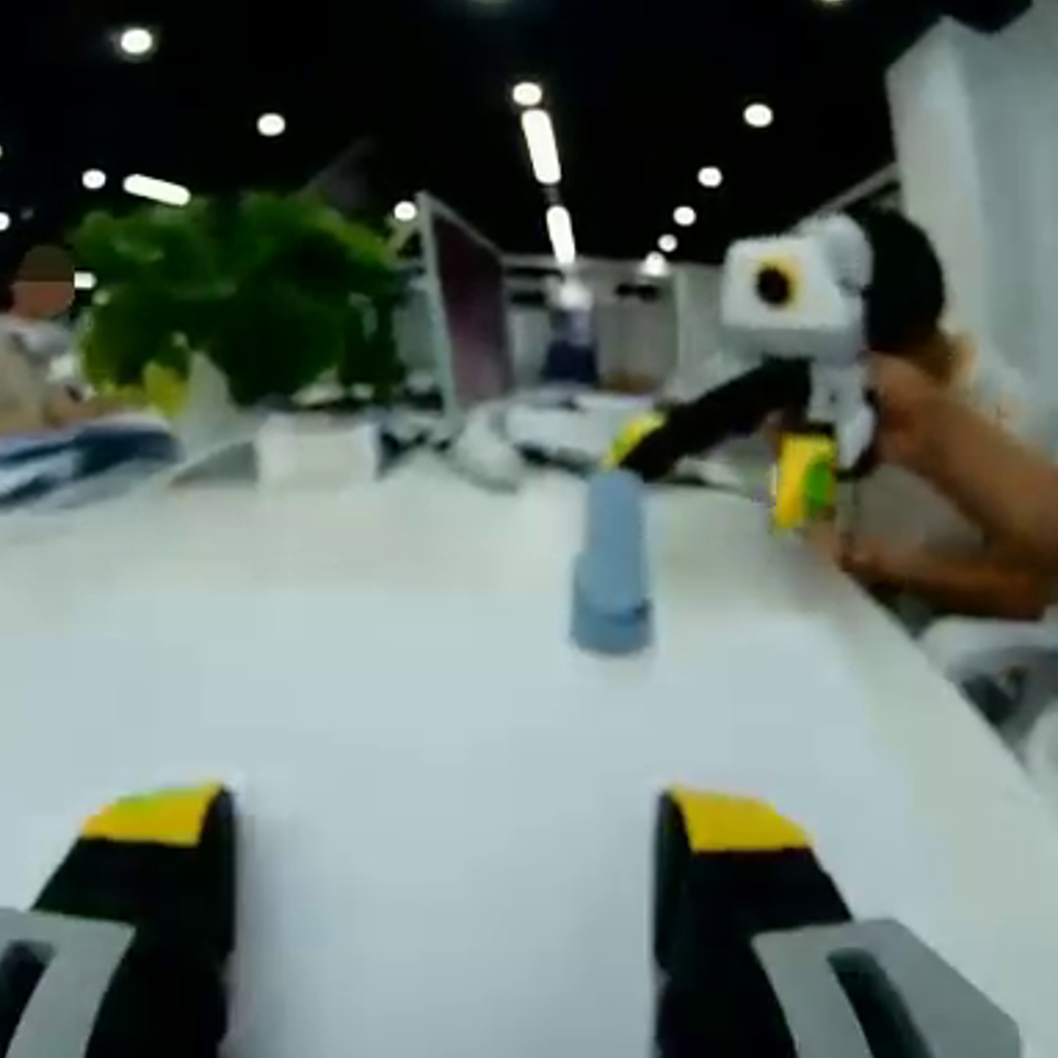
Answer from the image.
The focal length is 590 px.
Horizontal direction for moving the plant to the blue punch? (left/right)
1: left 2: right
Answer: 2
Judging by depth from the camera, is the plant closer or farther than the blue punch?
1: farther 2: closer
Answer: 1
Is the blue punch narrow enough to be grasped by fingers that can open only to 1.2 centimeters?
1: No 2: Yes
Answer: 1
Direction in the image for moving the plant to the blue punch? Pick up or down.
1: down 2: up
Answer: 1
